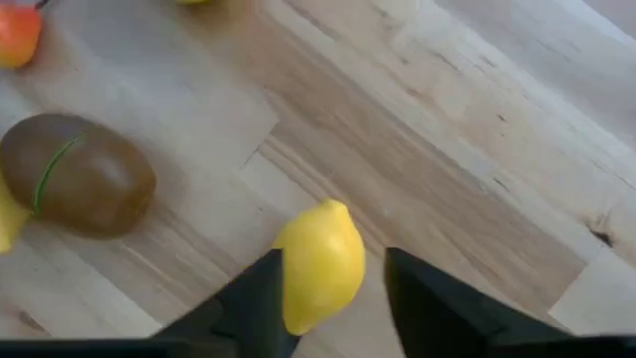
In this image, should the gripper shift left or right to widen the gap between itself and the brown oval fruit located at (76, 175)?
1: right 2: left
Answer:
1
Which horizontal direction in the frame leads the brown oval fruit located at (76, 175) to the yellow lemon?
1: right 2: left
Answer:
1
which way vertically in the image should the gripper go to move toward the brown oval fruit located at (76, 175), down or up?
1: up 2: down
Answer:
1
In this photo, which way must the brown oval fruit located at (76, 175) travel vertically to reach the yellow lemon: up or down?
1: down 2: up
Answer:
1
